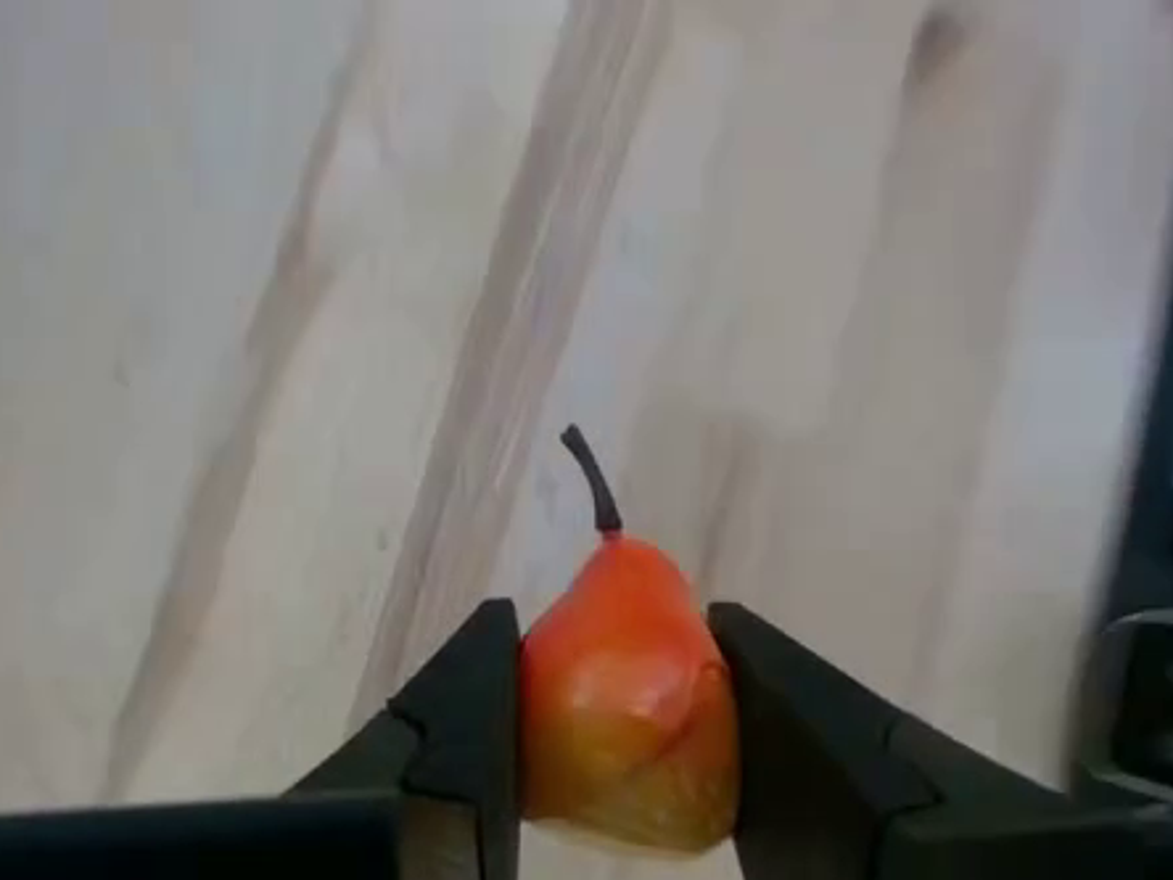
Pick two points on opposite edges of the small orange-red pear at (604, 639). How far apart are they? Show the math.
Real size: about 2.0 cm
Edge pixels: (524, 639), (714, 639)
Size in pixels = 714 - 524 = 190 px
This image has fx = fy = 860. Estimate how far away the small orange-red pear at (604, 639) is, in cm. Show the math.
Distance from the camera = focal length * real size / size in pixels = 860 * 2.0 / 190 = 9.1 cm
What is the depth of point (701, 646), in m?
0.091
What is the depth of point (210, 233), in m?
0.198
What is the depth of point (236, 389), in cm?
19.6
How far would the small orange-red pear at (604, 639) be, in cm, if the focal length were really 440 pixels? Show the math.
Distance from the camera = focal length * real size / size in pixels = 440 * 2.0 / 190 = 4.6 cm
